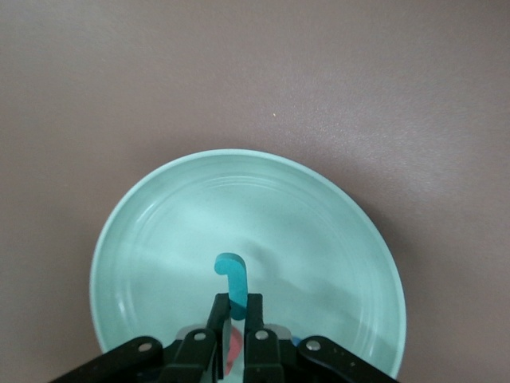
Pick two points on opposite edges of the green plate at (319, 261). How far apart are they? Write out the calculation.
Actual span ≈ 18.0 cm
Edge pixels: (97, 243), (396, 270)
Span in the image = √((396 − 97)² + (270 − 243)²) = 300 px
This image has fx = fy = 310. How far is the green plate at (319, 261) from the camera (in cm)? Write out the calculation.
Distance from the camera = focal length × actual span ÷ span in the image = 310 × 18.0 ÷ 300 = 18.6 cm
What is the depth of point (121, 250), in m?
0.204
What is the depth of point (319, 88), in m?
0.183
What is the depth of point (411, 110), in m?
0.175
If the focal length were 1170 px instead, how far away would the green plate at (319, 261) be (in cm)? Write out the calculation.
Distance from the camera = focal length × actual span ÷ span in the image = 1170 × 18.0 ÷ 300 = 70.2 cm
